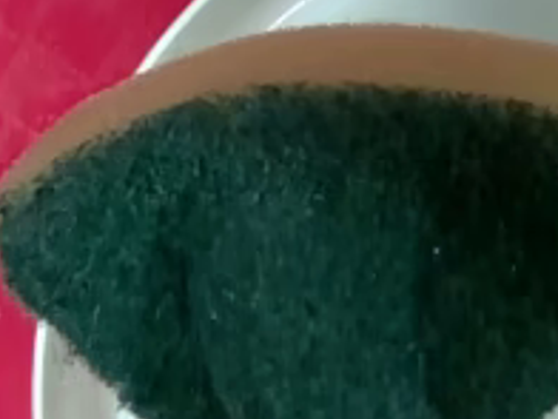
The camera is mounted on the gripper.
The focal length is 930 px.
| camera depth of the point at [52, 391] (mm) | 161 |
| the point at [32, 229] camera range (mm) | 79 |
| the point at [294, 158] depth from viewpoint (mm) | 73 |
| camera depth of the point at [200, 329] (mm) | 78 |
